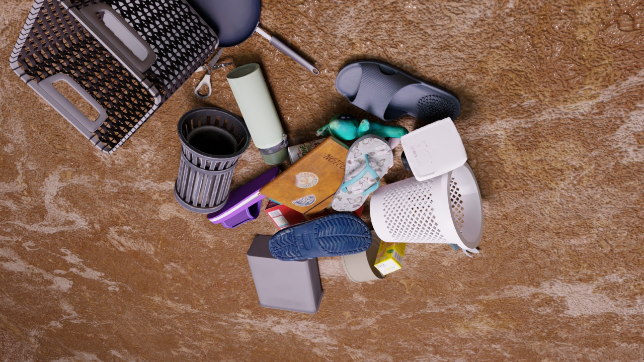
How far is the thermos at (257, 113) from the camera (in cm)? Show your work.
Edges: (240, 65), (280, 163)
Actual span across the line of sight ~ 23.9 cm
Span in the image = sqrt((280 - 240)**2 + (163 - 65)**2) = 106 px
Focal length ~ 460 px
Depth = focal length * actual span / span in the image = 460 * 23.9 / 106 = 103.7 cm
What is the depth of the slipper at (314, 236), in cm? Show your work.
Edges: (268, 243), (370, 229)
Actual span across the line of sight ~ 25.5 cm
Span in the image = sqrt((370 - 268)**2 + (243 - 229)**2) = 103 px
Depth = focal length * actual span / span in the image = 460 * 25.5 / 103 = 113.9 cm
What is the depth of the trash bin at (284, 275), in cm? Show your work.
Edges: (269, 235), (270, 308)
Actual span across the line of sight ~ 21.5 cm
Span in the image = sqrt((270 - 269)**2 + (308 - 235)**2) = 73 px
Depth = focal length * actual span / span in the image = 460 * 21.5 / 73 = 135.5 cm
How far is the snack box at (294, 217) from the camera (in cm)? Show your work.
Edges: (265, 211), (361, 216)
Actual span across the line of sight ~ 24.8 cm
Span in the image = sqrt((361 - 265)**2 + (216 - 211)**2) = 96 px
Depth = focal length * actual span / span in the image = 460 * 24.8 / 96 = 118.8 cm
